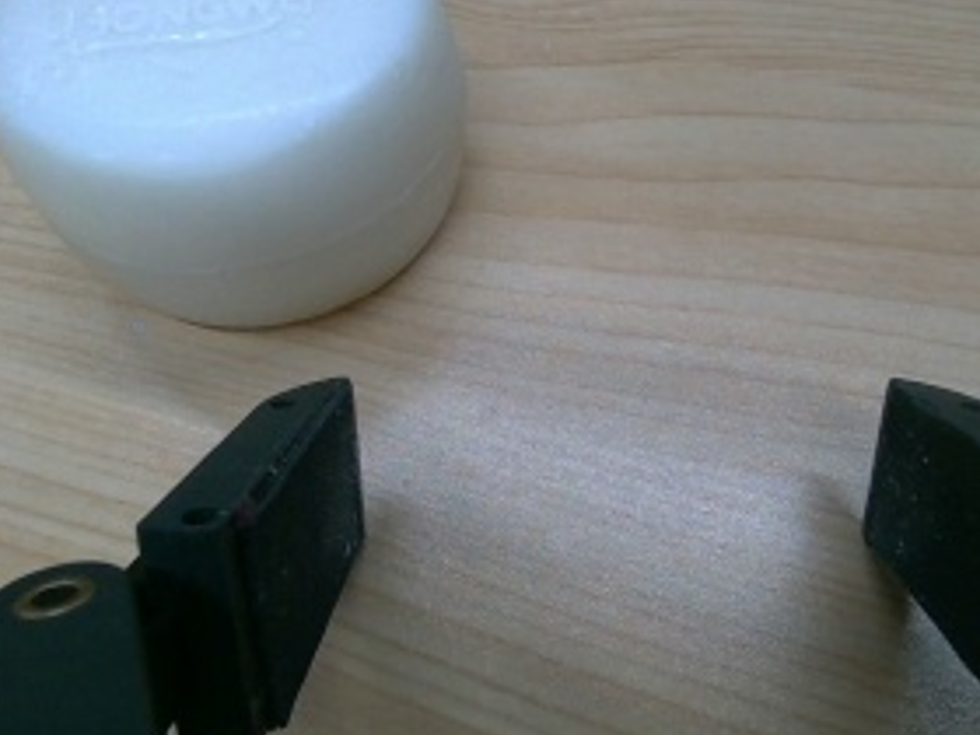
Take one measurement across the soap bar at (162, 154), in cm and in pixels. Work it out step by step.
True size ≈ 6.0 cm
Endpoints: (1, 154), (460, 154)
Apparent size = 460 − 1 = 459 px
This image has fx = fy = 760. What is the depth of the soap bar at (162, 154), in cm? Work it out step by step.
Depth = focal length × true size ÷ apparent size = 760 × 6.0 ÷ 459 = 9.9 cm
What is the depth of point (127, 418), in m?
0.113
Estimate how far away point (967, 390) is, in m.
0.116
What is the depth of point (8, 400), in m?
0.114
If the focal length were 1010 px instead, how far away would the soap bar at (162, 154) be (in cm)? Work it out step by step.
Depth = focal length × true size ÷ apparent size = 1010 × 6.0 ÷ 459 = 13.2 cm
